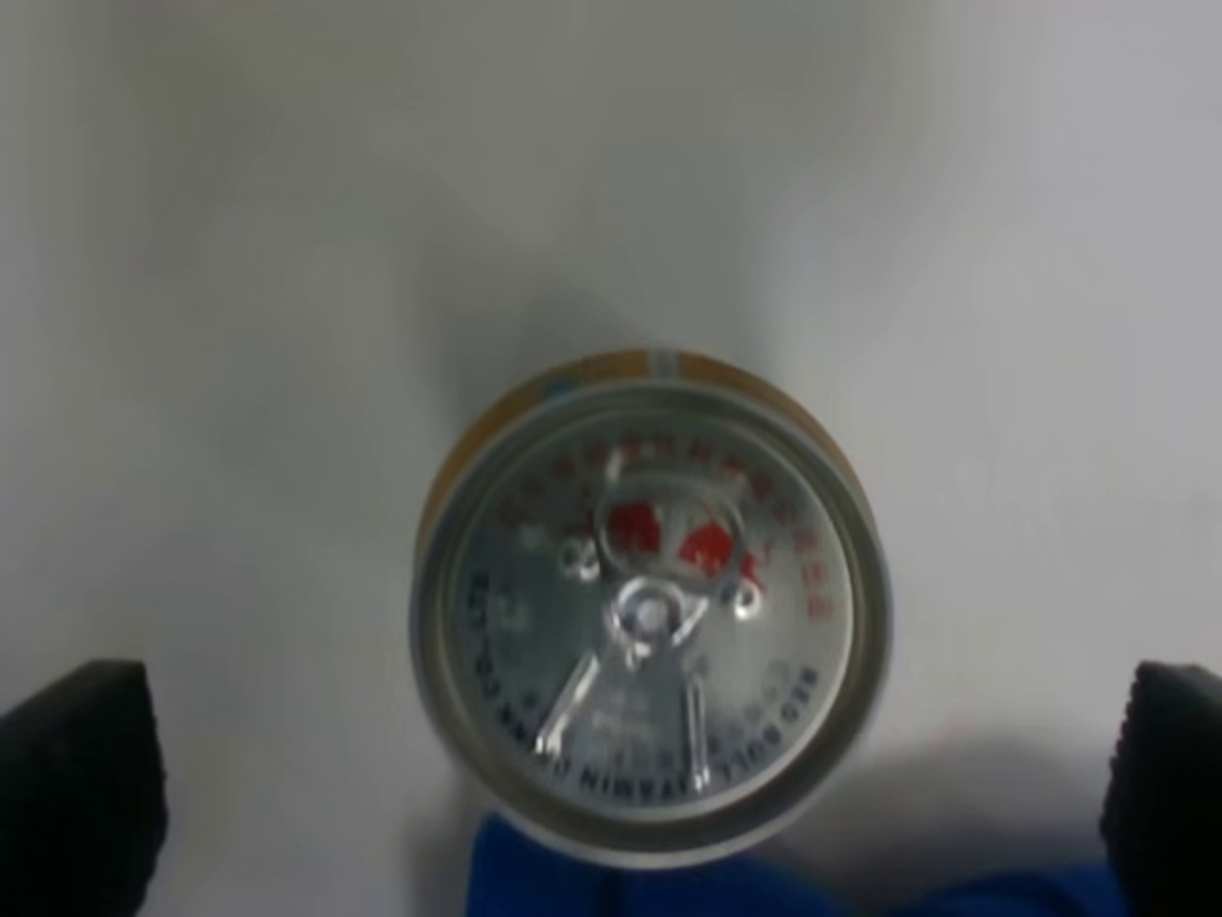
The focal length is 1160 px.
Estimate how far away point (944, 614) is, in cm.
23.1
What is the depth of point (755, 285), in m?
0.226
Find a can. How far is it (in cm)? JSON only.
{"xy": [652, 621], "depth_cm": 14.1}
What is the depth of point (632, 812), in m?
0.141
